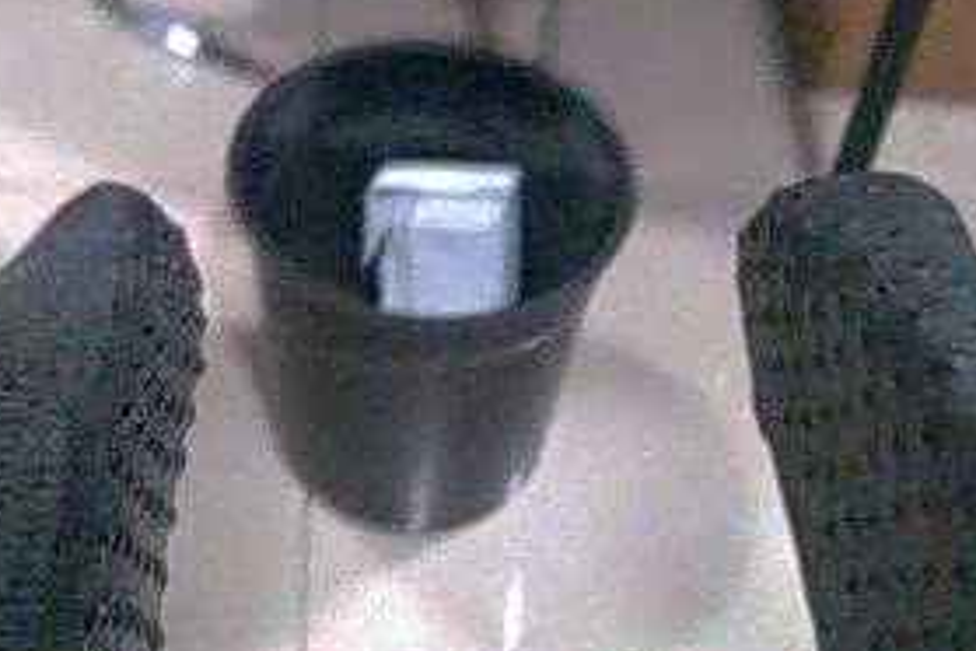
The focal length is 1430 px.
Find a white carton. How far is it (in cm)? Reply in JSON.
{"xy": [442, 239], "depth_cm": 99.5}
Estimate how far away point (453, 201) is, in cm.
98.2
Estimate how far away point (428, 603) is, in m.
0.947
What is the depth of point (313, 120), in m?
0.970
